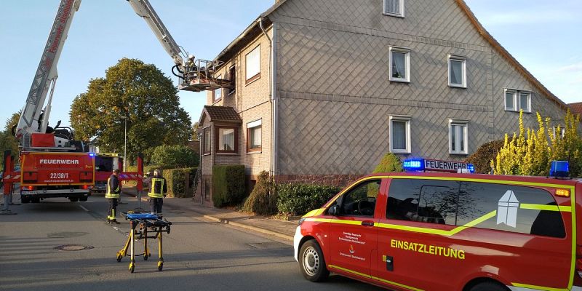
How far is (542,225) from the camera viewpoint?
461 cm

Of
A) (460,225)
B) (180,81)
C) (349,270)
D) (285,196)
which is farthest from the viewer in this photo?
(180,81)

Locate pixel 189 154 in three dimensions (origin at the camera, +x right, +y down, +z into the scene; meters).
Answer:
(-7.76, 0.70, 35.31)

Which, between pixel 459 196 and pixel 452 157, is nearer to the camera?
pixel 459 196

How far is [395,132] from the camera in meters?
18.9

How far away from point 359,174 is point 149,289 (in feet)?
40.7

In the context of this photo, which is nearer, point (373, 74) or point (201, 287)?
point (201, 287)

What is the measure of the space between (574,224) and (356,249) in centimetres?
282

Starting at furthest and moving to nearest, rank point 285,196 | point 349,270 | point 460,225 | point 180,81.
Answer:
point 180,81, point 285,196, point 349,270, point 460,225

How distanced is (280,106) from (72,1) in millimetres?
9416

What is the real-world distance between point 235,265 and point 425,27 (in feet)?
49.3

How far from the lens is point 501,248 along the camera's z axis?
4.81 m

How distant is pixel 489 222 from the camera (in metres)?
5.05

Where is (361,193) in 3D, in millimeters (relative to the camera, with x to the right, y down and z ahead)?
(1126, 768, 7328)

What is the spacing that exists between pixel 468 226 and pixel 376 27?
1472cm

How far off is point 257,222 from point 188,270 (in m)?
6.91

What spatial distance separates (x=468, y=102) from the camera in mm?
20406

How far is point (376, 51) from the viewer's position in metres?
18.6

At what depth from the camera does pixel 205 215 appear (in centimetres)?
1675

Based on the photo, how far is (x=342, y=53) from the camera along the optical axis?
58.8 ft

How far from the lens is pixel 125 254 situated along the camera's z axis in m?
8.30

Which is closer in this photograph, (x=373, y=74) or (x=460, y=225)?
(x=460, y=225)

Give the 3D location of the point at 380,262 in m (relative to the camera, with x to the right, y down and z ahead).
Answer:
(1.18, 1.54, 6.07)
